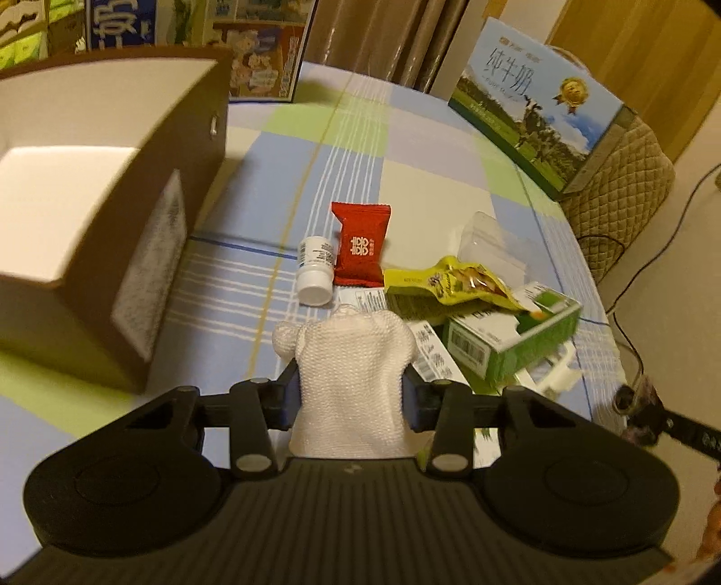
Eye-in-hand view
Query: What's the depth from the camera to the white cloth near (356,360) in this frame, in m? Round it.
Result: 0.14
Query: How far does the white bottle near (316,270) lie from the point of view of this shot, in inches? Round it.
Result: 9
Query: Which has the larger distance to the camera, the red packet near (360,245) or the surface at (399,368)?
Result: red packet near (360,245)
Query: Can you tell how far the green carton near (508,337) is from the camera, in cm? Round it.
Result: 20
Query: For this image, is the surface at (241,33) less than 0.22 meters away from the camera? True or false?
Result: false
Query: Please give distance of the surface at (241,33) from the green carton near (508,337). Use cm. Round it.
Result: 41
